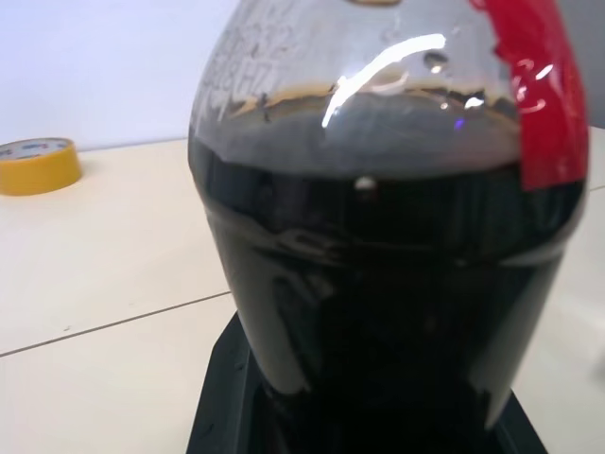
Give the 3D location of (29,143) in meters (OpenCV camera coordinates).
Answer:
(-0.311, -0.104, 0.419)

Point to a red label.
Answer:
(528, 94)

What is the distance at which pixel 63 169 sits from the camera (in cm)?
40.8

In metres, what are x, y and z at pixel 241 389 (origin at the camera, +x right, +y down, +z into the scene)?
(-0.010, 0.025, 0.060)

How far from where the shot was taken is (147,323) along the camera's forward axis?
222mm

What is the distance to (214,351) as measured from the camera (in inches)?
2.89

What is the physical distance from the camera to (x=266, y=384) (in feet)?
0.20

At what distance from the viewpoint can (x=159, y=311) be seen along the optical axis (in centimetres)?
23.2

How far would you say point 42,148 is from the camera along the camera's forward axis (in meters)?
0.41

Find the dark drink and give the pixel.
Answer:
[378, 283]

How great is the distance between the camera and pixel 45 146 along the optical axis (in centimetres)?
41.4

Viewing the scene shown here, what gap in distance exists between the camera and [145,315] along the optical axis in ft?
0.75
